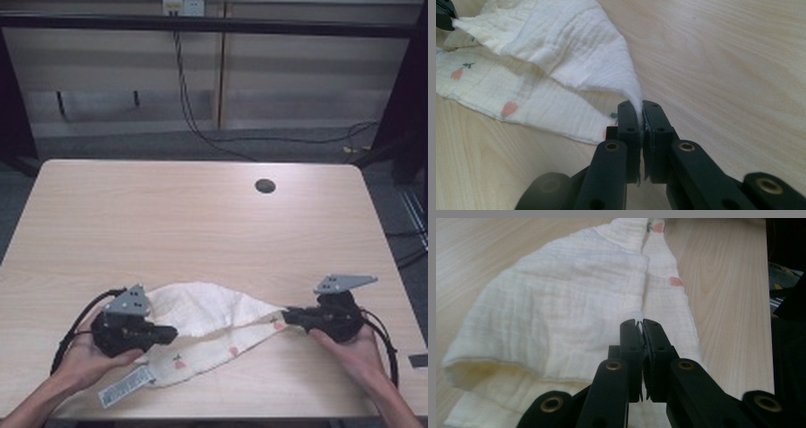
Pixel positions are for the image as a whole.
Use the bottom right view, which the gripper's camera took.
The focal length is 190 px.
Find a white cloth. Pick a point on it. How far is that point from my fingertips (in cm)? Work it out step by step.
Where the fingertips would meet: at (637, 335), depth ~ 11.4 cm
White cloth: at (554, 300), depth ~ 13.2 cm
Ahead = object depth - fingertip depth = 13.2 - 11.4 = 1.8 cm
Right of the fingertips ~ -5.6 cm
Down from the fingertips ~ -2.3 cm
Straight-line distance = sqrt(ahead**2 + right**2 + down**2) = sqrt(1.8**2 + (-5.6)**2 + (-2.3)**2) = 6.3 cm
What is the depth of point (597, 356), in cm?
11.6
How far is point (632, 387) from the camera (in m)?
0.078
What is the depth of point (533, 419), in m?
0.050
